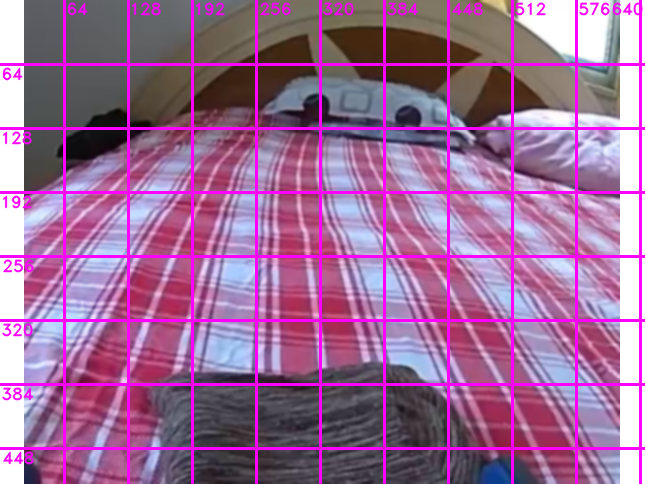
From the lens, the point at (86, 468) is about 0.29 m away.
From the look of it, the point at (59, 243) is 0.61 m from the camera.
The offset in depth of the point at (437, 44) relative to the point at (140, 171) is 0.84 m.
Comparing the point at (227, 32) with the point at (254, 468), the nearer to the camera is the point at (254, 468).
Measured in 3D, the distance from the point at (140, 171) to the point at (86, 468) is 0.75 m.
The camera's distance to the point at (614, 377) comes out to 0.48 m.
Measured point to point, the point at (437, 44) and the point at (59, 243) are 1.56 m apart.
